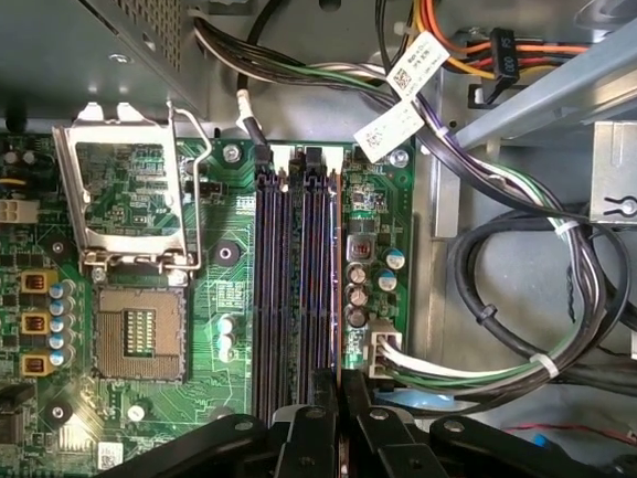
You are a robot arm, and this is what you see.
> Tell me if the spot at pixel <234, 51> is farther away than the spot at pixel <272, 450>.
yes
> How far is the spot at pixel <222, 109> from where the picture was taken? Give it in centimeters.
19.8
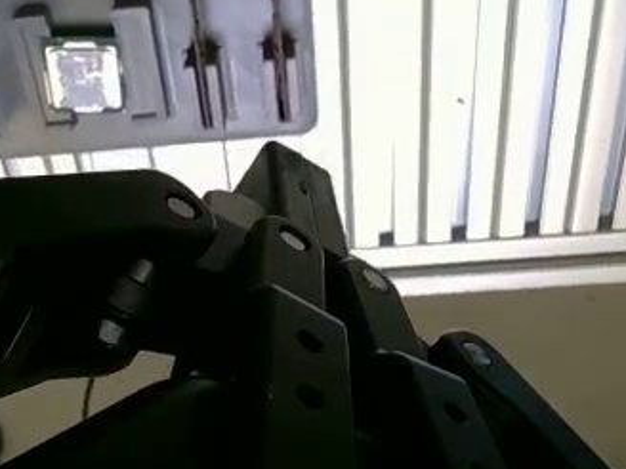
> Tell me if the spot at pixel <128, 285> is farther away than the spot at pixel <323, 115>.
no
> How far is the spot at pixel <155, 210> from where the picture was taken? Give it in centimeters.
10.6
